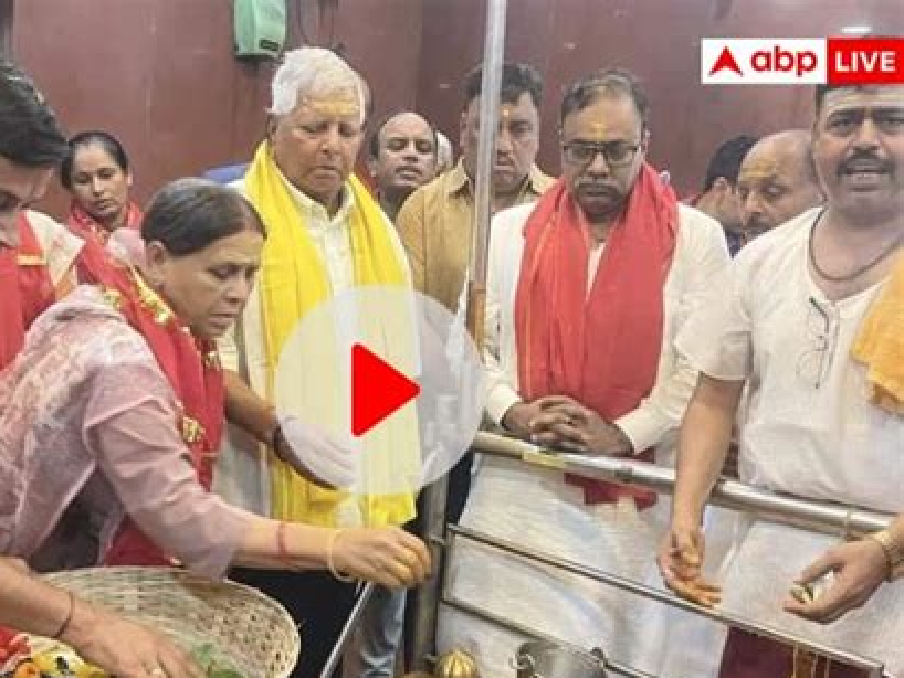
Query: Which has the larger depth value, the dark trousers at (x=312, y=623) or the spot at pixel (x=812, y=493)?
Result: Looks like the dark trousers at (x=312, y=623).
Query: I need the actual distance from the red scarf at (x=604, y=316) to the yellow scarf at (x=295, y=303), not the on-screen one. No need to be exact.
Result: That's roughly 50 cm.
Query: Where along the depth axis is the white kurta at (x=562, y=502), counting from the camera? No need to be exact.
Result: Close to 246 cm.
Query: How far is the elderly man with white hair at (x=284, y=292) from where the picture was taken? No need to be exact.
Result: I'd say 243 cm.
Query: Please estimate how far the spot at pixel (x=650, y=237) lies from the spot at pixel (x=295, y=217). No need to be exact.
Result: approx 57 cm
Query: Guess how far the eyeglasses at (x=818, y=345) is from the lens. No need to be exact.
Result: Looks like 214 cm.
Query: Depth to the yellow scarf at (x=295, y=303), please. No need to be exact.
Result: 245 cm or so.
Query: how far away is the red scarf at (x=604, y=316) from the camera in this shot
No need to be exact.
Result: Somewhere near 236 cm.
